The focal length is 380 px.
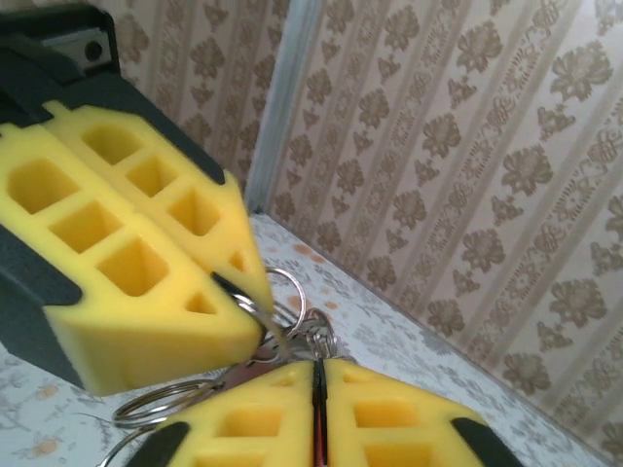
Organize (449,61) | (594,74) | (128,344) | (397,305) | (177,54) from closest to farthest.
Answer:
(128,344)
(594,74)
(449,61)
(177,54)
(397,305)

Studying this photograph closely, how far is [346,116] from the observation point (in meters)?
0.74

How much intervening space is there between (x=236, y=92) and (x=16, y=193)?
2.435 feet

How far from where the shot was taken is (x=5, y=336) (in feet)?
0.27

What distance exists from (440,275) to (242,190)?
1.604 ft

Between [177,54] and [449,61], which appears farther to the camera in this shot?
[177,54]

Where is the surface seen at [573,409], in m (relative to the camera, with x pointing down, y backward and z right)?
(0.252, -0.539, 0.372)

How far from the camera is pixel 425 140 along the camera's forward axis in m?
0.64

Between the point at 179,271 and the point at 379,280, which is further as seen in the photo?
the point at 379,280

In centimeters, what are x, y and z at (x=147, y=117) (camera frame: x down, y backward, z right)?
(-2.8, -9.2, -4.1)

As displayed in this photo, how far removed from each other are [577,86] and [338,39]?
42.1 cm

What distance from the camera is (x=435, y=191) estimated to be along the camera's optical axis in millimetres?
640

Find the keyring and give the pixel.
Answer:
(302, 326)

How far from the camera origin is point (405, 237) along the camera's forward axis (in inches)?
27.05

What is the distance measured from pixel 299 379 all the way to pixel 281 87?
0.80 meters

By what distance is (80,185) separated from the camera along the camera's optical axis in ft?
0.24

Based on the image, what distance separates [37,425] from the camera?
1.079 ft

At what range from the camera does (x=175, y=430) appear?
2.47 inches
